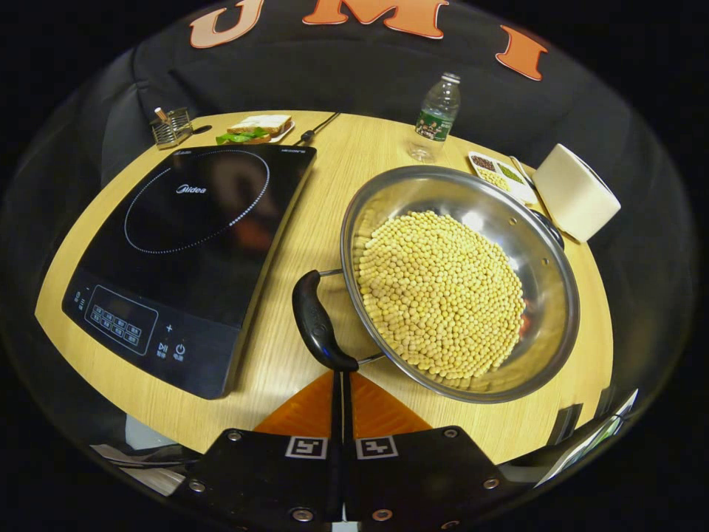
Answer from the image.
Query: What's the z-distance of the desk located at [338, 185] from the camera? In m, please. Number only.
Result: 0.322
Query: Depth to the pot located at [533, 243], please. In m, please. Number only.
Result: 0.235
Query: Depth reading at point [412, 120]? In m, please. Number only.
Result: 0.536
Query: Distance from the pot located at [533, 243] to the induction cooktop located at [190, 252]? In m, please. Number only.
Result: 0.380
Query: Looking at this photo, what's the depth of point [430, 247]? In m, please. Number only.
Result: 0.251
